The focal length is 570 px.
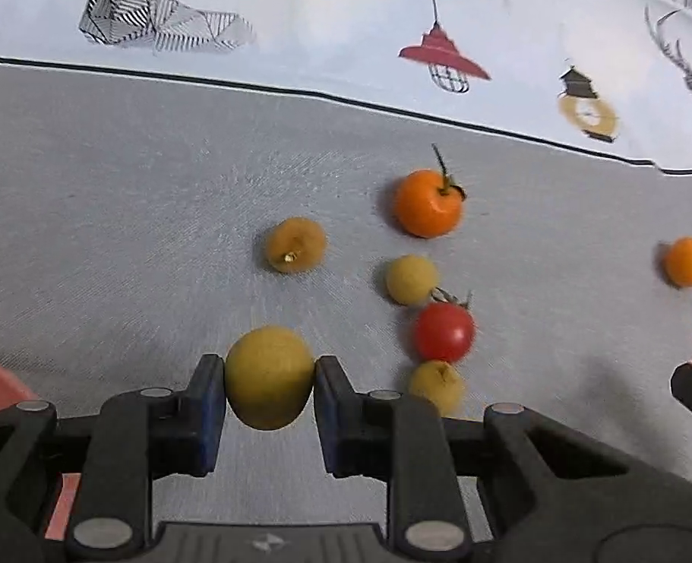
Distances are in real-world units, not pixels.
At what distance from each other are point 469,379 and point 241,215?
5.81 inches

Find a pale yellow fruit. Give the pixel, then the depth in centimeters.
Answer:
(411,279), 29.0 centimeters

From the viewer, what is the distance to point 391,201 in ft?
1.083

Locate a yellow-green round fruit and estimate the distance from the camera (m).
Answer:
(269,376), 0.132 m

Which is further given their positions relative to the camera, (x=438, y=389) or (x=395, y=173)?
(x=395, y=173)

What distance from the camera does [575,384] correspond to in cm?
30.4

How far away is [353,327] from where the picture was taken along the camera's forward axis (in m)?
0.283

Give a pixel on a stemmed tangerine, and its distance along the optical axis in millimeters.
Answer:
(428, 201), 307 millimeters

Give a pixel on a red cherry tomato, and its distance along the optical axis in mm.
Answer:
(443, 330), 273 mm

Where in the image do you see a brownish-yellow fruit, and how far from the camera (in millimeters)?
(295, 243), 276 millimeters

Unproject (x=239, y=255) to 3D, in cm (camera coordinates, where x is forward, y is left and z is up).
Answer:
(28.3, 5.4, 1.3)

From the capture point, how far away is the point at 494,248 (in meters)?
0.337

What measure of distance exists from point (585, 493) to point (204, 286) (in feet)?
0.738

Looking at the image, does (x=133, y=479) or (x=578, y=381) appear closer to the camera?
(x=133, y=479)

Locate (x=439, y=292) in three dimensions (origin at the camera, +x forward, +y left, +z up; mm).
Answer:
(300, -50, -6)

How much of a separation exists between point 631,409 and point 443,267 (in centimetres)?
14.8

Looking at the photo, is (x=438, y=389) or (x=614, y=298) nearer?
(x=438, y=389)

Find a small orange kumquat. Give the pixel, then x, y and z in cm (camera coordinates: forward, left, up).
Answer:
(688,260), at (36.6, -25.7, 0.9)

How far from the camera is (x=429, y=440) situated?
0.090m

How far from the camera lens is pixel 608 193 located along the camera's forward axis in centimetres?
40.0

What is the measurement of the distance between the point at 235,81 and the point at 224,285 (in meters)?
0.148

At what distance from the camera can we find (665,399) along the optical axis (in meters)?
0.321

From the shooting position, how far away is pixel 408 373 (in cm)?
27.8
